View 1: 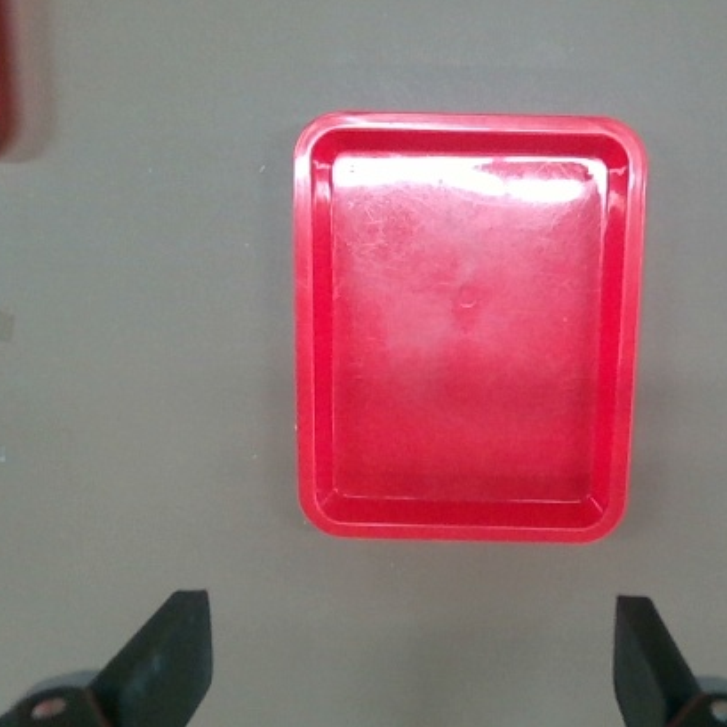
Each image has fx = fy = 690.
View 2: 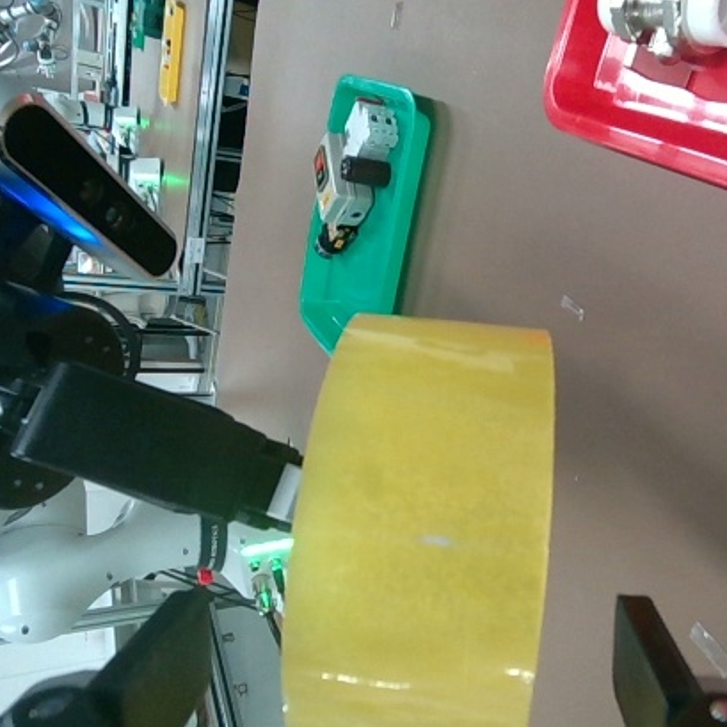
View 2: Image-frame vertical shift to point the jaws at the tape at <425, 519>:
up
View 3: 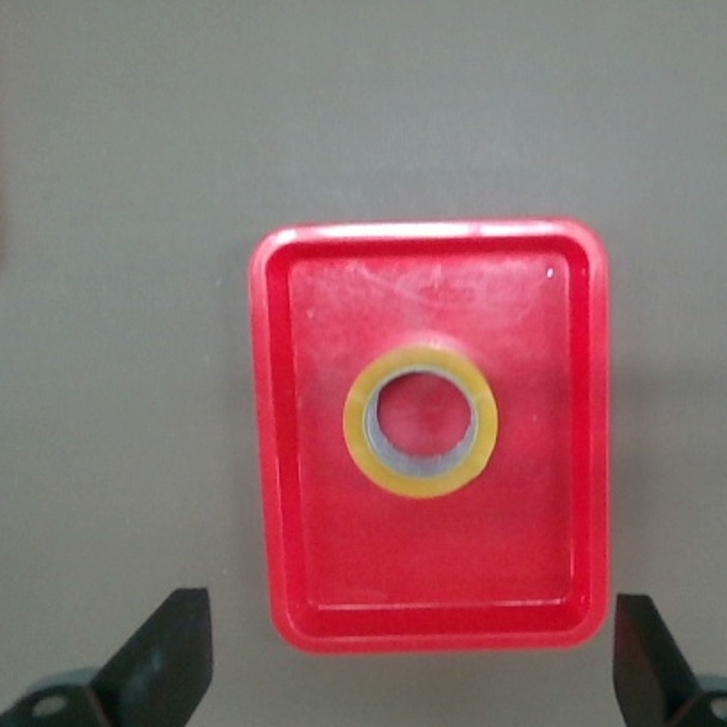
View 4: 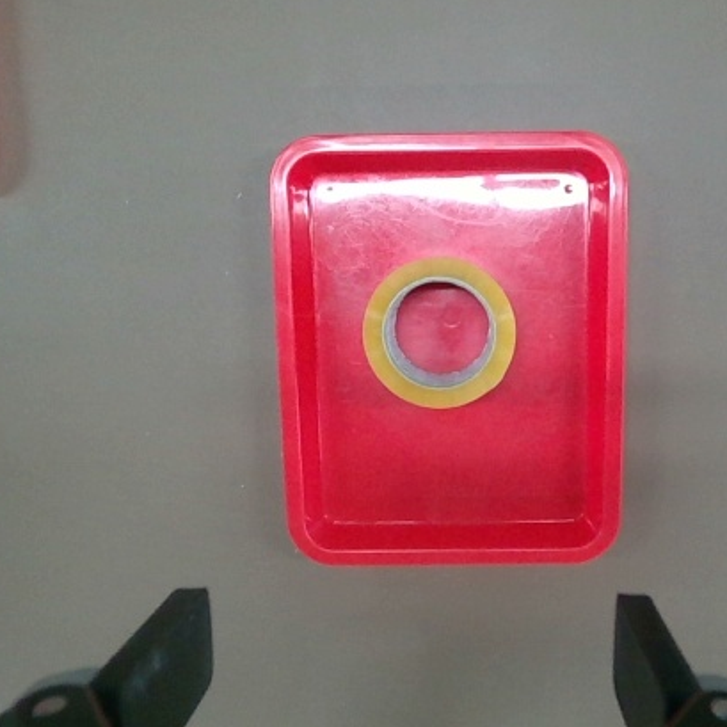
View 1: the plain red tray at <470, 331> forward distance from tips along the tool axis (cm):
40.3
